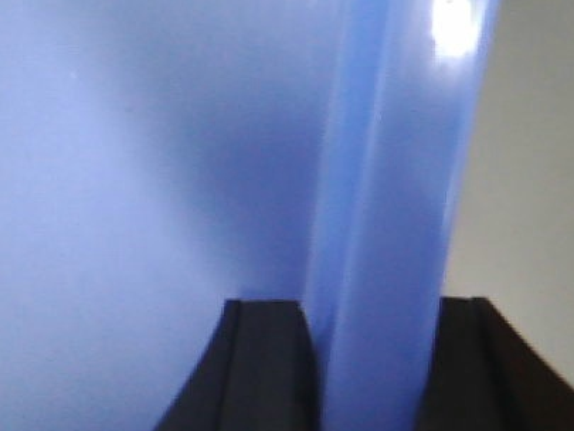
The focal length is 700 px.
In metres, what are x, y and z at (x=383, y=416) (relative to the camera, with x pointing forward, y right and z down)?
(0.095, 0.013, 0.026)

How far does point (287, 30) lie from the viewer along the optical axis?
12.5 centimetres

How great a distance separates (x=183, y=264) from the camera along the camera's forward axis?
0.14m

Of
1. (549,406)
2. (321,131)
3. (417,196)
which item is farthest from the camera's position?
(321,131)

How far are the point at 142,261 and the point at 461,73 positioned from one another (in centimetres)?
7.7

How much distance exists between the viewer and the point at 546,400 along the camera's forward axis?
0.08 meters

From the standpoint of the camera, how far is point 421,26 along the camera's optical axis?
9.7 centimetres

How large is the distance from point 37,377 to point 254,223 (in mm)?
55

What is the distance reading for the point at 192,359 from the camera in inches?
5.86

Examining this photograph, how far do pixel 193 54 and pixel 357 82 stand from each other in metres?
0.03

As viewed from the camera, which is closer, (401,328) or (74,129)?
(401,328)

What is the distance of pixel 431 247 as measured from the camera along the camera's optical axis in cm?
10.1

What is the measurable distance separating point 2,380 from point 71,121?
5.6 cm

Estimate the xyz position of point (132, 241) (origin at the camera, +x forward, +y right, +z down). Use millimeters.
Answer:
(143, -30, 5)

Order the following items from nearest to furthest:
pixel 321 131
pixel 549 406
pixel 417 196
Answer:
pixel 549 406, pixel 417 196, pixel 321 131

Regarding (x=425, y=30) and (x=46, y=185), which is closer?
(x=425, y=30)

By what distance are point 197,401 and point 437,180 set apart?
4.5 cm

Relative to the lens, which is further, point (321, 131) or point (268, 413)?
point (321, 131)

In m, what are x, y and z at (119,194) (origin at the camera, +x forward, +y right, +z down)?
(0.140, -0.032, -0.004)

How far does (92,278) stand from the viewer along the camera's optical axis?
5.71 inches

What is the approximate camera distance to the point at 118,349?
0.490 feet

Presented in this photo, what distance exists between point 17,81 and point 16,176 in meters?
0.02

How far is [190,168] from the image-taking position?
13.7 cm
